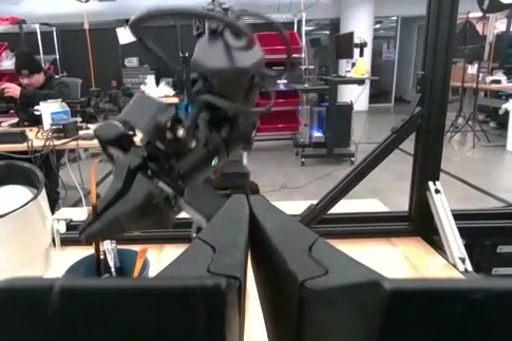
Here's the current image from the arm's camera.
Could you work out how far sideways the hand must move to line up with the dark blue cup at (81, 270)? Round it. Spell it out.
Left: six inches.
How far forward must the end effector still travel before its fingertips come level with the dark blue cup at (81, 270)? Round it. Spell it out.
Eight inches.
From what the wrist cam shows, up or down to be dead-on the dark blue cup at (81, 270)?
Down.
